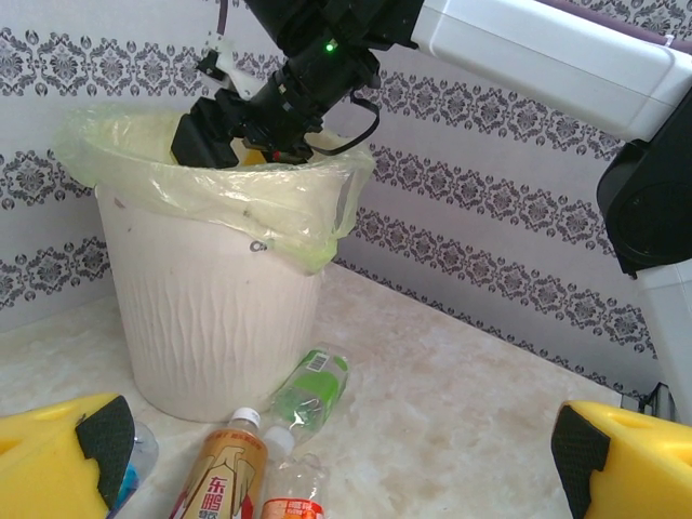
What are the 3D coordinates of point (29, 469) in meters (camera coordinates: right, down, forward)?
(-0.047, 0.032, 0.065)

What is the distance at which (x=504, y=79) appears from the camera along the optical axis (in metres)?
0.299

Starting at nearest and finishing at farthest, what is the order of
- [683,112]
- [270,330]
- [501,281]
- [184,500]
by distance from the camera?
[683,112]
[184,500]
[270,330]
[501,281]

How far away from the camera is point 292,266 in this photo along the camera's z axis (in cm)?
41.4

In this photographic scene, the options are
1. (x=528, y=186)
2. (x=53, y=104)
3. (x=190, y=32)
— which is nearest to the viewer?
(x=53, y=104)

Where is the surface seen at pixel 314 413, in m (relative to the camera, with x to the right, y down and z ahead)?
(-0.026, 0.162, 0.457)

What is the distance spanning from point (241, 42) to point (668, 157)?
2.151ft

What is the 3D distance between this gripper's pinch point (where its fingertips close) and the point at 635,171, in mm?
270

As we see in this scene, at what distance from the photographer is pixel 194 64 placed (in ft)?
2.150

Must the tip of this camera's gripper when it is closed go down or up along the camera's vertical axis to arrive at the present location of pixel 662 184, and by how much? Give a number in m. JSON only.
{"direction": "up", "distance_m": 0.083}

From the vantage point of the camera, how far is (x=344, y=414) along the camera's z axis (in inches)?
20.34

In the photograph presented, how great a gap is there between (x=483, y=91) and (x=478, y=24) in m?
0.430

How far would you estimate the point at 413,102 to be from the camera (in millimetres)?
759

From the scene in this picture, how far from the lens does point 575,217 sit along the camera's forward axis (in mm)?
653

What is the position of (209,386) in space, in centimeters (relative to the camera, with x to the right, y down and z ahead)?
(-13.8, 13.1, 45.1)

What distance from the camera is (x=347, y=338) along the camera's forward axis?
2.147 feet

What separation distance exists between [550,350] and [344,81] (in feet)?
2.001

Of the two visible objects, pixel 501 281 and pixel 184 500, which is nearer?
pixel 184 500

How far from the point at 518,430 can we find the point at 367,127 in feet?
1.930

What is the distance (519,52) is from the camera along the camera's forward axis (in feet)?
0.941

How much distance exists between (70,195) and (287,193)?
0.391 metres

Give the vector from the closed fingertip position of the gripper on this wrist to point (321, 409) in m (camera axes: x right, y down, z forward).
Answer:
(-0.019, 0.125, 0.369)

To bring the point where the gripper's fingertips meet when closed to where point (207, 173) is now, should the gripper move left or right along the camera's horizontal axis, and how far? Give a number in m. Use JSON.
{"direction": "left", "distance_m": 0.103}

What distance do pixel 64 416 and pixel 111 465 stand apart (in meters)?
0.016

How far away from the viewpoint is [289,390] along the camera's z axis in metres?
0.468

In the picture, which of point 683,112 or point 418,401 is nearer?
point 683,112
